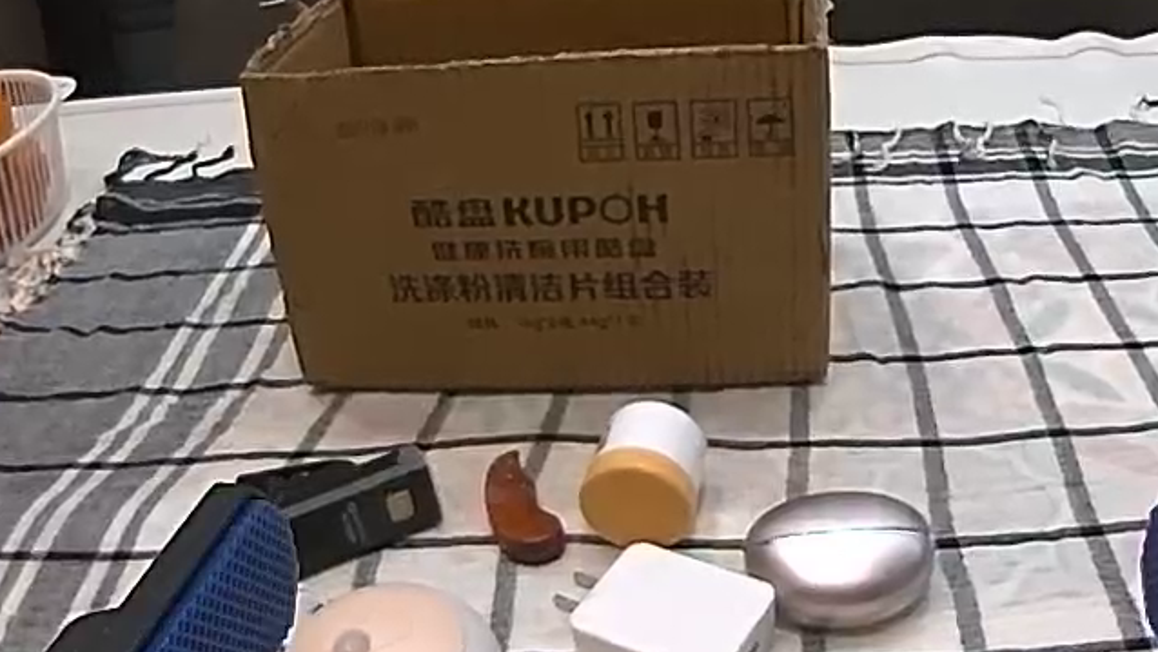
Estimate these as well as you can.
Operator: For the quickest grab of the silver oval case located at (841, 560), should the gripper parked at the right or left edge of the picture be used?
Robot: right
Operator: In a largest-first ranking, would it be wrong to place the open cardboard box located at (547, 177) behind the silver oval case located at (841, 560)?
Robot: yes
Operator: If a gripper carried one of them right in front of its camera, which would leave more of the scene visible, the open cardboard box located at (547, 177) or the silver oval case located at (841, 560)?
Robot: the silver oval case
